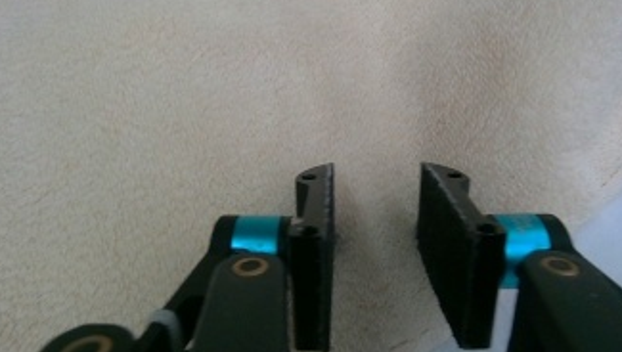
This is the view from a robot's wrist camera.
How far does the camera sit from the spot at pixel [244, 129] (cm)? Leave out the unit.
14.1
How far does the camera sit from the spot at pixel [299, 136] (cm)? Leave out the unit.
13.8
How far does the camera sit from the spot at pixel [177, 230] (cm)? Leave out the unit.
11.7
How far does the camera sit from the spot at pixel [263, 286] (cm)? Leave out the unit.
6.6
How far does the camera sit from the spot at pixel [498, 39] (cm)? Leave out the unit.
14.6
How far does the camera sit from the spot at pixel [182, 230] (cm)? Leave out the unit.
11.7
